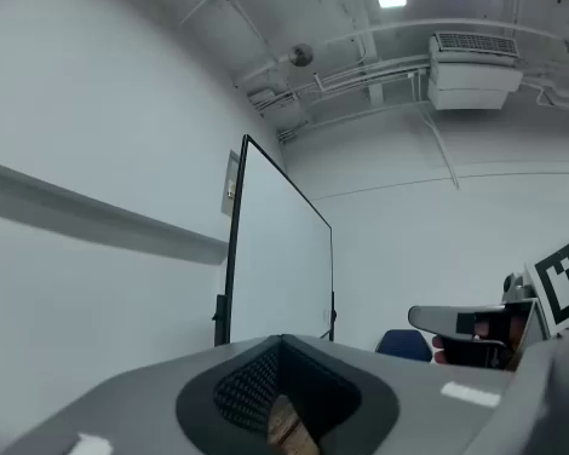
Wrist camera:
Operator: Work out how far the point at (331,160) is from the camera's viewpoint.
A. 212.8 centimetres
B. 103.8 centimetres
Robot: A
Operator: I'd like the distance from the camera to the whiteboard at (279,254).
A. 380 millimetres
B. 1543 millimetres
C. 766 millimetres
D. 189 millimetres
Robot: C
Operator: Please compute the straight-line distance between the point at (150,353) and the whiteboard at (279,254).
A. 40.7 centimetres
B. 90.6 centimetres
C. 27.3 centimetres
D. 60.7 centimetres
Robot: B
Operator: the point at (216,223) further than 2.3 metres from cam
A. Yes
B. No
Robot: B
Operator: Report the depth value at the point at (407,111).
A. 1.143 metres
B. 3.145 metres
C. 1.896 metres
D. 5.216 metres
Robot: C
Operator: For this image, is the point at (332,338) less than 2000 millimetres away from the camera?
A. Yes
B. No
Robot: A
